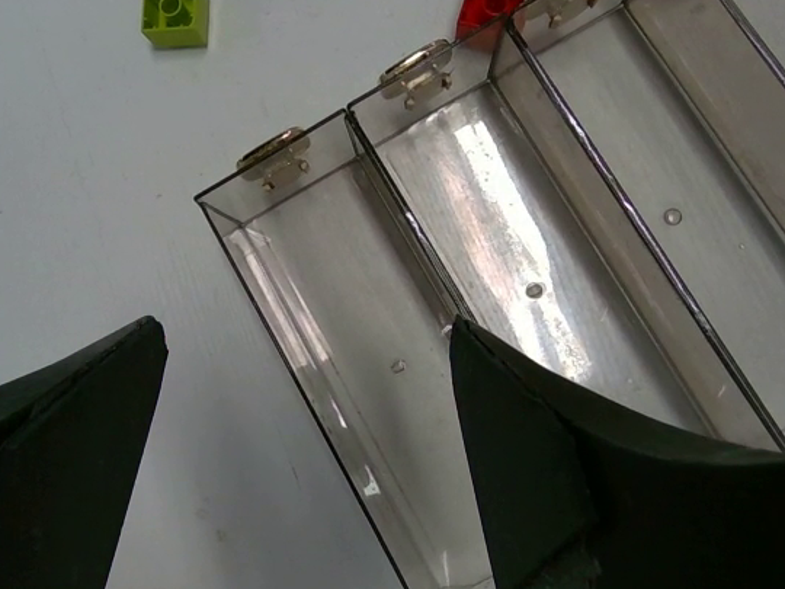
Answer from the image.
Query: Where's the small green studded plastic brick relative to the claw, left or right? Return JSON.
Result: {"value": "left"}
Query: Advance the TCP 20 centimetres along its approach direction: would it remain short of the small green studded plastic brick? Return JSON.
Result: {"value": true}
